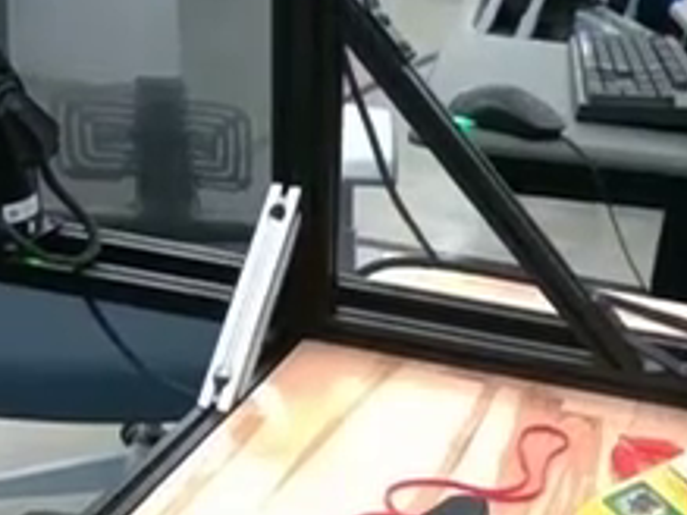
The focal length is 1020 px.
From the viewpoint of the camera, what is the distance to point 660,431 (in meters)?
0.62

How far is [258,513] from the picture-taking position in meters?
0.54

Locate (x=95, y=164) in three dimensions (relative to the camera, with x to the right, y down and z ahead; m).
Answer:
(-0.374, -0.140, 1.780)

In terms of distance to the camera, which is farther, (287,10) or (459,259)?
(459,259)

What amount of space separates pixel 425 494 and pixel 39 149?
0.38 meters

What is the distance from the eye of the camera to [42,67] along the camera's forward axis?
1724 millimetres

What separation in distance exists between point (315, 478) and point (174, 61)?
126.8cm

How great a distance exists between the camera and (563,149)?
100.3cm

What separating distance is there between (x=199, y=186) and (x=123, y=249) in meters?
0.99

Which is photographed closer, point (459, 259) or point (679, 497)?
point (679, 497)

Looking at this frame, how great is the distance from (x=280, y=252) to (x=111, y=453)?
1.40m

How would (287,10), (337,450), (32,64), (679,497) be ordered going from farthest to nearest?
(32,64) → (287,10) → (337,450) → (679,497)

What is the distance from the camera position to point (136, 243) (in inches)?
32.56

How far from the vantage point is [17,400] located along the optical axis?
4.526 feet

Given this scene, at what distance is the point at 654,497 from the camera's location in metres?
0.52

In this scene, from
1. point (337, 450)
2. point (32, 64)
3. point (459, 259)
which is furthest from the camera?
point (32, 64)

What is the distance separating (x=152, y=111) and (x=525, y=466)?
1295mm

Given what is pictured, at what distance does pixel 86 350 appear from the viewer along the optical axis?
1380 millimetres

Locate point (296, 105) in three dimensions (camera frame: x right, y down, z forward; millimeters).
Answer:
(-25, -93, 672)

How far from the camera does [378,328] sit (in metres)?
0.72

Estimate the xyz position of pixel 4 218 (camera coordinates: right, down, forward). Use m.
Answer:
(-0.227, -0.024, 0.795)

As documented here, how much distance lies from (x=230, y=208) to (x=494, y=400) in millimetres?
1204

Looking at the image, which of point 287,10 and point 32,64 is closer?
point 287,10
